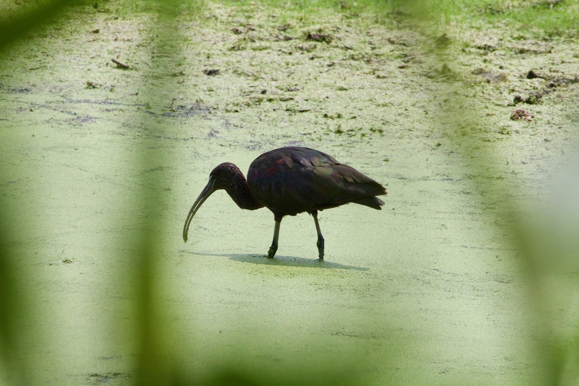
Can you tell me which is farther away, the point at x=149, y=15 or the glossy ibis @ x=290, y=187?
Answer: glossy ibis @ x=290, y=187
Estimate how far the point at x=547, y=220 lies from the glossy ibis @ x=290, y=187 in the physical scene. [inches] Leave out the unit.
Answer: 43.6
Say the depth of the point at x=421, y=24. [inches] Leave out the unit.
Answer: 33.8
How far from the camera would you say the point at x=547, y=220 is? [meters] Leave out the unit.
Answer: 0.877
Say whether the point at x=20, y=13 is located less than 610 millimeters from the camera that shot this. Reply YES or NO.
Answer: NO
